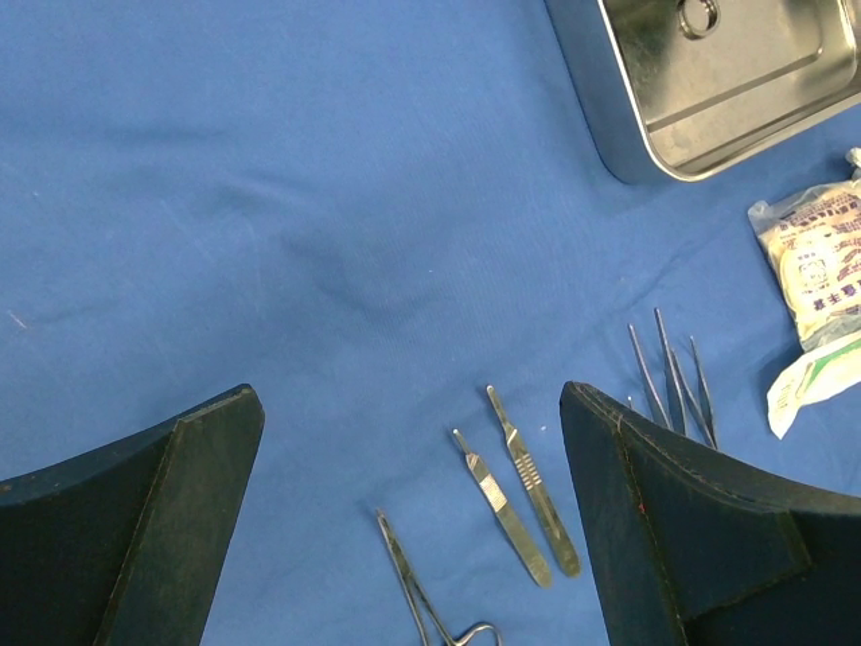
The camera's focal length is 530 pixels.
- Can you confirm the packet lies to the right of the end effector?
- yep
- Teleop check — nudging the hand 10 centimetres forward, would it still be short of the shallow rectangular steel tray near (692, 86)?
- yep
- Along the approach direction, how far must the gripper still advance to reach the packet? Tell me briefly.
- 16.2 centimetres or so.
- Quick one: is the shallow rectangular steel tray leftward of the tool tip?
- nope
